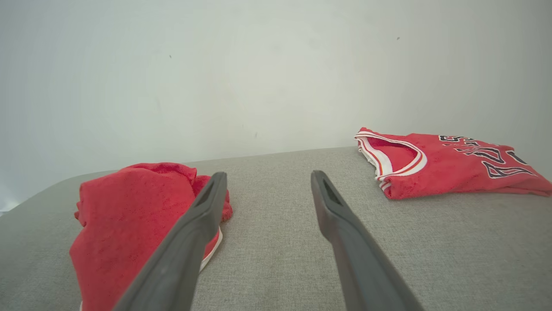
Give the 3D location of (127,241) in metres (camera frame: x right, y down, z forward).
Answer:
(-0.136, 0.064, 0.186)

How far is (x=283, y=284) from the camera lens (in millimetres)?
197

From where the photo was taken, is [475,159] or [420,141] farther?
[420,141]

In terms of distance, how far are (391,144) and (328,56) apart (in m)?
0.287

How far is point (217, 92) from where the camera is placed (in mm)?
573

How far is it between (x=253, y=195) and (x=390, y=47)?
0.484 meters

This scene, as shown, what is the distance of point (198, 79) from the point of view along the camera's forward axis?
0.563 metres

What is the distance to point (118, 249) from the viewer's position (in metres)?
0.181

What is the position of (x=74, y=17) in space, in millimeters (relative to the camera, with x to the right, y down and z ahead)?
(-543, -413, 524)

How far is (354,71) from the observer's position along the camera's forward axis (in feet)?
1.709

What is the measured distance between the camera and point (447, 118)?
1.788 ft

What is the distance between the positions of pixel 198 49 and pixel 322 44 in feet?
1.035

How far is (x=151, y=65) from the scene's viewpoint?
1.834 ft

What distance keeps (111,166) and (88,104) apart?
8.18 inches

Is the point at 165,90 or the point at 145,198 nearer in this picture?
the point at 145,198

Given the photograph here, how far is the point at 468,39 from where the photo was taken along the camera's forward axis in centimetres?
46.5

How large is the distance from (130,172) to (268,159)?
0.263 meters

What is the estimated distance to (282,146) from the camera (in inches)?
24.60

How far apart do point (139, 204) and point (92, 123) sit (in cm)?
66.4

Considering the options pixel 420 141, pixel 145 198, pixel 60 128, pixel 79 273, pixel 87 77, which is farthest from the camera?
pixel 60 128

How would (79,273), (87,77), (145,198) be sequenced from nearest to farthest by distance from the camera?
1. (79,273)
2. (145,198)
3. (87,77)

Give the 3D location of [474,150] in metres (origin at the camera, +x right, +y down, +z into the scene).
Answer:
(0.296, -0.030, 0.302)

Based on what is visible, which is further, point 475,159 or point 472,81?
point 472,81
